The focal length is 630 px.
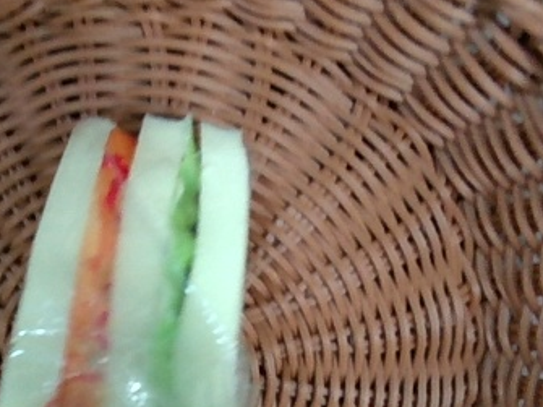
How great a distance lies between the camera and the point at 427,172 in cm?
19.8

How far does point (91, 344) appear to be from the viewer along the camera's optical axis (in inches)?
5.29

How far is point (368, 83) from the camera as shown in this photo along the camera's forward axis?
0.626 ft

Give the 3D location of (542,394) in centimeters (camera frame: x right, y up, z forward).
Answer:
(8.0, -5.7, 19.4)

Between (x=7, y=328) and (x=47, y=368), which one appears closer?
(x=47, y=368)

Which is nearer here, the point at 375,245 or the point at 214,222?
the point at 214,222

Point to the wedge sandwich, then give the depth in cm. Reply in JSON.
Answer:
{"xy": [132, 354], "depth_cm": 13.5}

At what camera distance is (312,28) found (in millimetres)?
182

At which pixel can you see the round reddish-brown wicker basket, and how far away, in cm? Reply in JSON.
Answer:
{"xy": [440, 289], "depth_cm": 20.2}

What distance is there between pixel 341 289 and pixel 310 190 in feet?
0.106

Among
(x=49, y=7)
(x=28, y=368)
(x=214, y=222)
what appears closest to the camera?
(x=28, y=368)

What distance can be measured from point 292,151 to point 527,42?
64mm

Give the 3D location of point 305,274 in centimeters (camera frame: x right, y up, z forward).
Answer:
(1.0, -2.2, 19.5)

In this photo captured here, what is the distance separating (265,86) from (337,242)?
0.051 metres

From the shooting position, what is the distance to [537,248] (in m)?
0.187

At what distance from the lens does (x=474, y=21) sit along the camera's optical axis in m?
0.161

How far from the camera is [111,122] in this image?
0.174 meters

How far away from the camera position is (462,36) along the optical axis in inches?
6.51

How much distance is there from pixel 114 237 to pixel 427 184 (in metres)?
0.100
